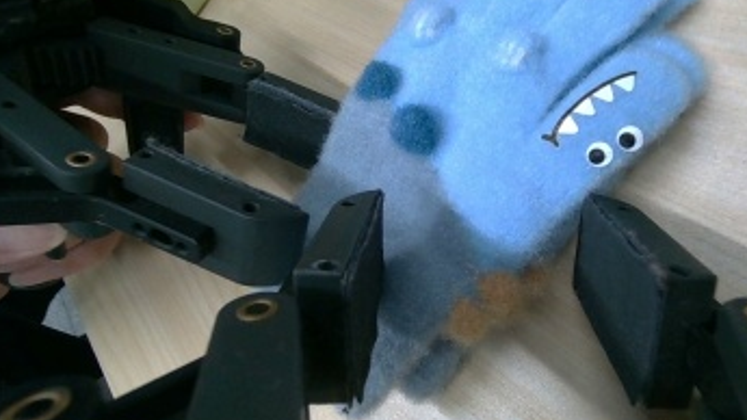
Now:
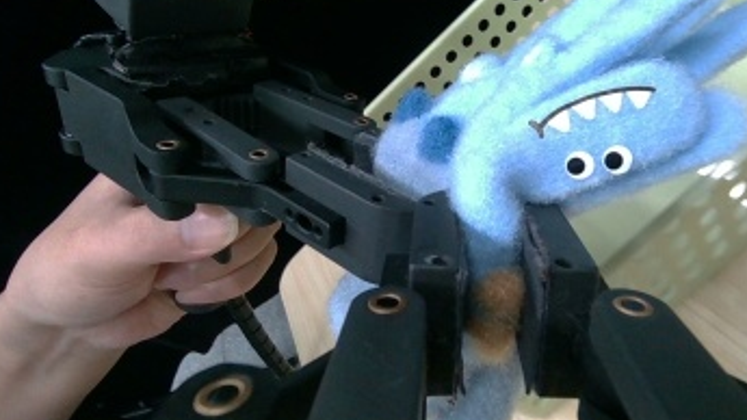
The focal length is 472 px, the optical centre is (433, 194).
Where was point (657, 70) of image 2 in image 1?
moved
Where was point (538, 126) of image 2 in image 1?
moved
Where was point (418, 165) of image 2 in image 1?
moved
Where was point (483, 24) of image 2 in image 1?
out of view
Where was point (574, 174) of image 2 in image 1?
moved
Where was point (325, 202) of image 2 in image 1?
moved
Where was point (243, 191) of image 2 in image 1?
moved
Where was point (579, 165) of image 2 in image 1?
moved
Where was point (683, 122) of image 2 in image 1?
moved
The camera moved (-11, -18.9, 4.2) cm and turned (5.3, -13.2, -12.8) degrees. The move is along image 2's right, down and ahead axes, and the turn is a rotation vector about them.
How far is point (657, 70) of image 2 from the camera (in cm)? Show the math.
Same point in image 1: it moved, so can't triangulate
Depth by eye ≈ 8.3 cm
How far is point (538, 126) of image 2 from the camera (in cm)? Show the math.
Same point in image 1: it moved, so can't triangulate
Depth by eye ≈ 8.8 cm
